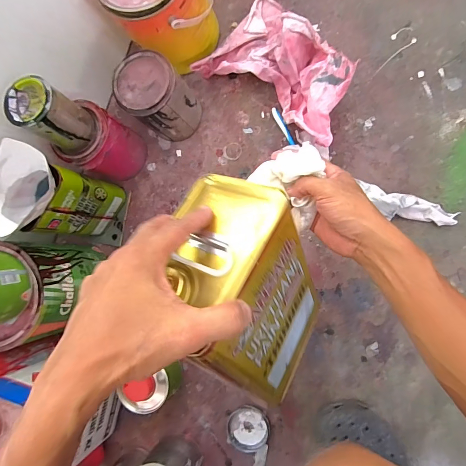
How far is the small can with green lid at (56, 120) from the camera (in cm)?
51.2
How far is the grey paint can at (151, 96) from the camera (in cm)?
60.0
